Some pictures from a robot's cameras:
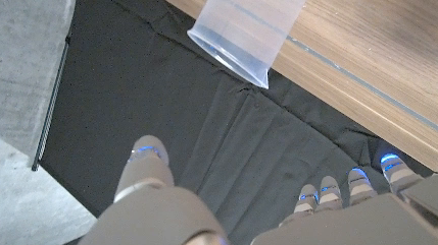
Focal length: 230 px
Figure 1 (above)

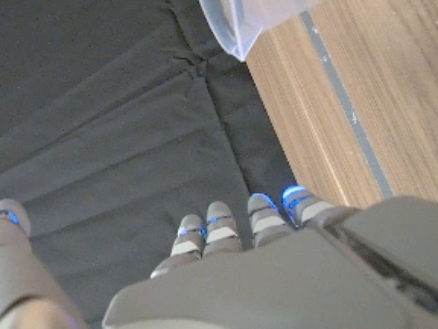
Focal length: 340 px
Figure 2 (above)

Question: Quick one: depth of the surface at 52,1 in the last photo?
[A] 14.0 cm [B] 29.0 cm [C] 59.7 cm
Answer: [C] 59.7 cm

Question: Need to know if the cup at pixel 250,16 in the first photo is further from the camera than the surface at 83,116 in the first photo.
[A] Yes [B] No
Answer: [B] No

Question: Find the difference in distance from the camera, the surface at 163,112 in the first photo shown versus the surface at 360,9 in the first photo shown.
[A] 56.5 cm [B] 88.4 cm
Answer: [A] 56.5 cm

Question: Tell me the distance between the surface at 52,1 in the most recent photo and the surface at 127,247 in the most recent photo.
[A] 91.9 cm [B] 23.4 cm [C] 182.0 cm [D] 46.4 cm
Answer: [D] 46.4 cm

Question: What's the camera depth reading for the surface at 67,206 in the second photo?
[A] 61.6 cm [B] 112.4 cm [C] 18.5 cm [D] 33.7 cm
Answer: [A] 61.6 cm

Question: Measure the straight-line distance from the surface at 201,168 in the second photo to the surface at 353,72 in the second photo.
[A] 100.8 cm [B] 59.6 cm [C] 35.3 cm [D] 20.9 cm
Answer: [C] 35.3 cm

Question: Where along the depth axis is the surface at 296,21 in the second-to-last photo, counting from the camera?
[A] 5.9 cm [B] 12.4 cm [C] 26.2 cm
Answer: [C] 26.2 cm

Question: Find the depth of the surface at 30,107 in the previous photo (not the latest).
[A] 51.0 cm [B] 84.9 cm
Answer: [B] 84.9 cm

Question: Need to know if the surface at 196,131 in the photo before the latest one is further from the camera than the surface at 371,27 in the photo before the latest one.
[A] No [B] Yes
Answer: [B] Yes

